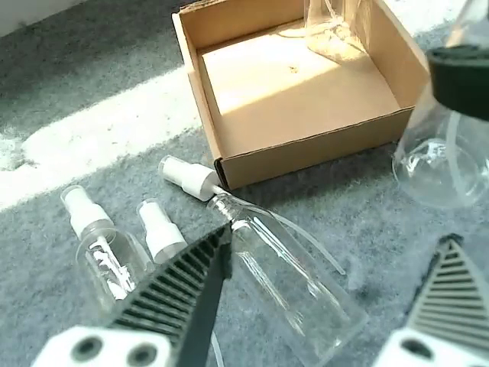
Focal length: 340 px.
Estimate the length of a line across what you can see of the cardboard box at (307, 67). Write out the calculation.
True size: about 15.3 cm
Opposite edges: (195, 101), (410, 37)
Size in pixels = sqrt((410 - 195)^2 + (101 - 37)^2) = 224 px
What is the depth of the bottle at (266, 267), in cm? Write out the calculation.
True size: about 12.1 cm
Opposite edges: (207, 205), (341, 346)
Size in pixels = sqrt((341 - 207)^2 + (346 - 205)^2) = 195 px
Depth = focal length * true size / size in pixels = 340 * 12.1 / 195 = 21.1 cm
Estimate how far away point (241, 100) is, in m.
0.282
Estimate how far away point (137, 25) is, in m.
0.346
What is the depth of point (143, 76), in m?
0.313
